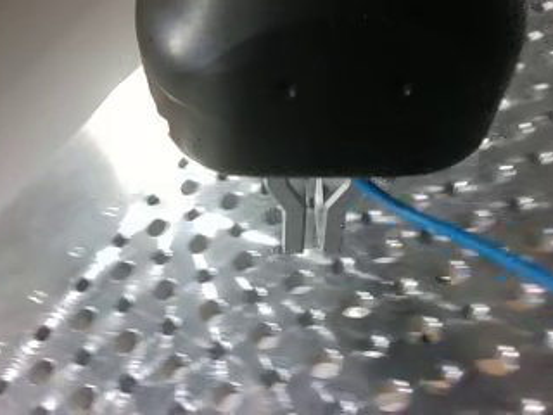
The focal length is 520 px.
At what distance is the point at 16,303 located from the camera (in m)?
0.183

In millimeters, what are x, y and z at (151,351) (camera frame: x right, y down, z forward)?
(-38, 44, 159)

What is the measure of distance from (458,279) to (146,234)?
4.21 inches

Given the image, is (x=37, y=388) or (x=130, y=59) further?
(x=130, y=59)

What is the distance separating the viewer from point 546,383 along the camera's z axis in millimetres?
130

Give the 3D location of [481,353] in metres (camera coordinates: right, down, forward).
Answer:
(0.054, 0.038, 0.138)

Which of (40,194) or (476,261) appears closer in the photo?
(476,261)

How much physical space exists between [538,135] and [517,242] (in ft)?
0.143

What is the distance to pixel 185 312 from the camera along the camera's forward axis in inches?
6.51

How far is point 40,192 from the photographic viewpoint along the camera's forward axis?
0.216m

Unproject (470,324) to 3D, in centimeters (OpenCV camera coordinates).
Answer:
(5.3, 3.2, 14.3)

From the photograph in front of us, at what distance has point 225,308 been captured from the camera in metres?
0.163

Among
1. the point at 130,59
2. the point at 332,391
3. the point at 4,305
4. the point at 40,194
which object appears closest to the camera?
the point at 332,391

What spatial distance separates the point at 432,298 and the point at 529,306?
0.082 feet

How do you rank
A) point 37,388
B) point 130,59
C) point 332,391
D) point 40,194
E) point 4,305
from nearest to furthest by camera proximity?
point 332,391, point 37,388, point 4,305, point 40,194, point 130,59

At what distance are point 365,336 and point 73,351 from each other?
9.2cm

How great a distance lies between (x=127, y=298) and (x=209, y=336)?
35 mm

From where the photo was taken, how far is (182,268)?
6.93 inches

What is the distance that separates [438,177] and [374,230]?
1.15 inches

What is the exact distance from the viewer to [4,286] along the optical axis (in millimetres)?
189

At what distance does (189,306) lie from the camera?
0.166 m

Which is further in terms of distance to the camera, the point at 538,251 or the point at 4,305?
the point at 4,305

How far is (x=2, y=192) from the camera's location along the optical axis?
22.3cm
